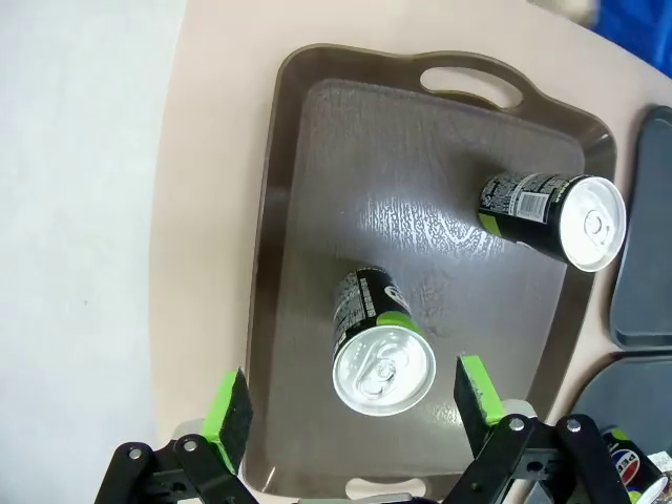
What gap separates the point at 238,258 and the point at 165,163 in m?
0.097

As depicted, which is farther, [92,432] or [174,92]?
[92,432]

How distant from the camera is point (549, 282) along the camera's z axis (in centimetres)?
30.4

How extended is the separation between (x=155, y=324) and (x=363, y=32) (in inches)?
11.65

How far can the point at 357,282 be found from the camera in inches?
10.13

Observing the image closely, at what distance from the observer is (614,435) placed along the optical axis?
34.0 cm

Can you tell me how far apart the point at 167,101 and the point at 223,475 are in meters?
0.273

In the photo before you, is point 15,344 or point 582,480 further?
point 15,344

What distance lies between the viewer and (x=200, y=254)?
11.45 inches

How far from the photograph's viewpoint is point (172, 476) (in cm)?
8.5

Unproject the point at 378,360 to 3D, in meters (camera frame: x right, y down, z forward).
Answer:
(0.021, 0.051, 0.184)

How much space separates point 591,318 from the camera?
0.318 metres

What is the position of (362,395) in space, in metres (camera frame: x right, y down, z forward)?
(0.014, 0.071, 0.186)

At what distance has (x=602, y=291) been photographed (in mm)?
312

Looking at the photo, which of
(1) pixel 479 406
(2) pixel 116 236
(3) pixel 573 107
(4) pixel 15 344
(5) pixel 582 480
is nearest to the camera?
(5) pixel 582 480

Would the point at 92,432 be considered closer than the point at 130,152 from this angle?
No

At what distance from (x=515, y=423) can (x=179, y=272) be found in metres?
0.272

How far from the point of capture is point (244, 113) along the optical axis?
267mm

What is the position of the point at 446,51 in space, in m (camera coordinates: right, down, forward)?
(0.079, -0.145, 0.235)

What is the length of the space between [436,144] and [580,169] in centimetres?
14.0

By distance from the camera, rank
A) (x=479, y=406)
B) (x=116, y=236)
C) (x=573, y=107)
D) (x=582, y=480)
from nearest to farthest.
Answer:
1. (x=582, y=480)
2. (x=479, y=406)
3. (x=573, y=107)
4. (x=116, y=236)

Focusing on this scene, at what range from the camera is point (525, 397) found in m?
0.331

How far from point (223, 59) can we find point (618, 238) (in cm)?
29.7
